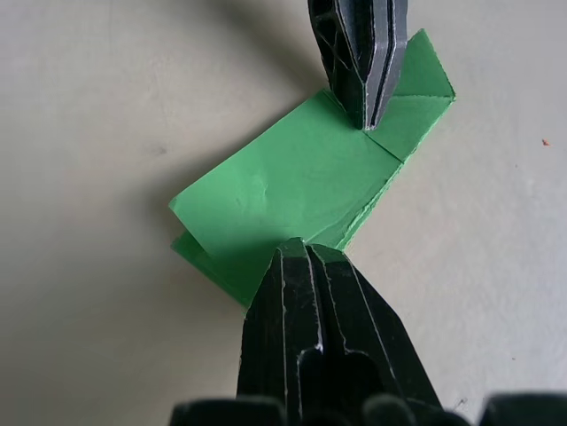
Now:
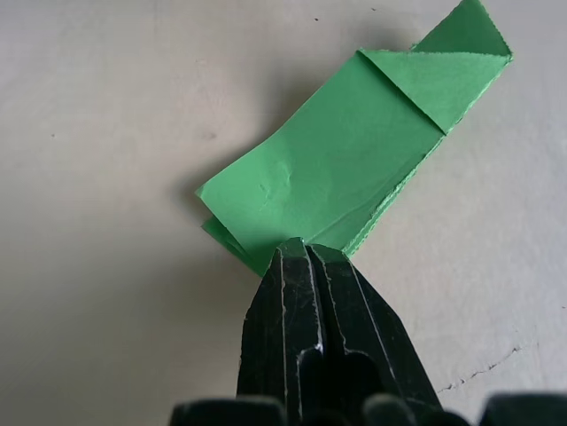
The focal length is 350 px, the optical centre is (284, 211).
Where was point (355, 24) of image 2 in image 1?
hidden
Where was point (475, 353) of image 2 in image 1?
hidden
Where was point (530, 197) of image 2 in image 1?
[500, 229]
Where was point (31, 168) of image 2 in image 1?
out of view
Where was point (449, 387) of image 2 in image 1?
out of view
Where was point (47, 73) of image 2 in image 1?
out of view
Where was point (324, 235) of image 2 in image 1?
hidden
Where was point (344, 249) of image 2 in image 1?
hidden
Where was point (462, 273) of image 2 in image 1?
[427, 310]
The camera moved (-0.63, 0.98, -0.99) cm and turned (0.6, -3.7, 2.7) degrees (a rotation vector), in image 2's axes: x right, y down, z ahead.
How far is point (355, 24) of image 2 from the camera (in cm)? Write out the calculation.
Match in image 1: hidden, so can't triangulate
Depth by eye ≈ 15.2 cm
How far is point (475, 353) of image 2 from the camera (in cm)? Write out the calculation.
Match in image 1: hidden, so can't triangulate
Depth by eye ≈ 11.1 cm
